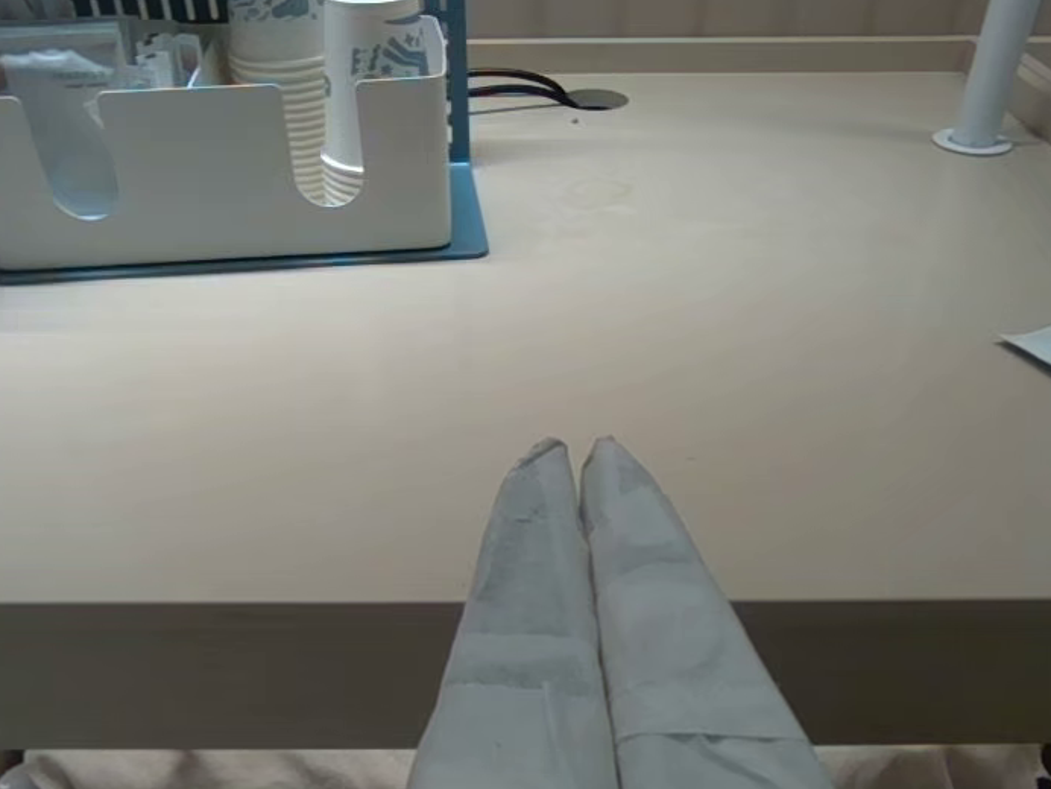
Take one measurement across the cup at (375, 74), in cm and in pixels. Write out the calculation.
Actual span ≈ 5.6 cm
Edge pixels: (326, 76), (428, 73)
Span in the image = √((428 − 326)² + (76 − 73)²) = 102 px
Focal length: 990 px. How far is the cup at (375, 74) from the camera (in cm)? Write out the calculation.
Distance = focal length × actual span / span in the image = 990 × 5.6 / 102 = 54.4 cm
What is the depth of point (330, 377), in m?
0.50
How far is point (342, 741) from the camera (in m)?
0.43
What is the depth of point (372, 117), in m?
0.55
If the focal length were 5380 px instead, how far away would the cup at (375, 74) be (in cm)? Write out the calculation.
Distance = focal length × actual span / span in the image = 5380 × 5.6 / 102 = 295.4 cm
